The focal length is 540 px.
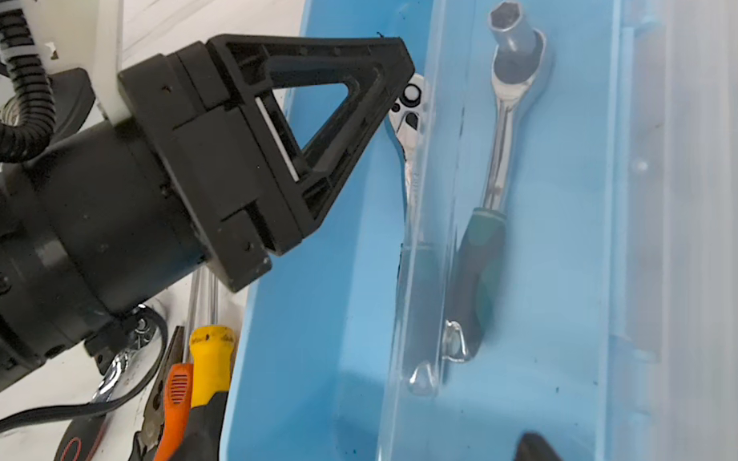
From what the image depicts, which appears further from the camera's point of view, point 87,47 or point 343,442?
point 343,442

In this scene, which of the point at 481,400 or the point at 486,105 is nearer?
the point at 481,400

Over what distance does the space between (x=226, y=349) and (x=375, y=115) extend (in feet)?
0.64

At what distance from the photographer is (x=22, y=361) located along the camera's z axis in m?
0.16

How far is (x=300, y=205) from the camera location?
16.8 centimetres

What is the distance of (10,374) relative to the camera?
0.522 ft

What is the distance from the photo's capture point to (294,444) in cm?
27.0

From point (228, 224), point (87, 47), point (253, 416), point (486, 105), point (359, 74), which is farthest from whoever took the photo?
point (486, 105)

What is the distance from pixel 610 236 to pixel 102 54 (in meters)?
0.16

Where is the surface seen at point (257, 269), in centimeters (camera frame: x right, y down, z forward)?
(-3.2, 0.9, 15.2)

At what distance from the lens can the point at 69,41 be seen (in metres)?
0.17

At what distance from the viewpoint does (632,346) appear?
0.538ft

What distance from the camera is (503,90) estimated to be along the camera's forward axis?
26.3cm

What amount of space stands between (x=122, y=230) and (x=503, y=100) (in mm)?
187

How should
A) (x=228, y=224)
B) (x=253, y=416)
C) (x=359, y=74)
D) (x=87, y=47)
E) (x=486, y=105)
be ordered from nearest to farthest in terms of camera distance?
(x=228, y=224) → (x=87, y=47) → (x=359, y=74) → (x=253, y=416) → (x=486, y=105)

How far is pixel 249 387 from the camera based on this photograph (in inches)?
9.69

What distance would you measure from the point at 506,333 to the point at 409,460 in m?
0.10

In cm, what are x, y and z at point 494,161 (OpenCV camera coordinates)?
(6.2, -3.4, 26.8)

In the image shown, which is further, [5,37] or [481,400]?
[481,400]

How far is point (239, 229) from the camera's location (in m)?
0.15

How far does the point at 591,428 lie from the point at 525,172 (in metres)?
0.11

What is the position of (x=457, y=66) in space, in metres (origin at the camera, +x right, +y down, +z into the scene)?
(0.032, -0.056, 0.189)

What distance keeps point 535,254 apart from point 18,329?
0.658 ft
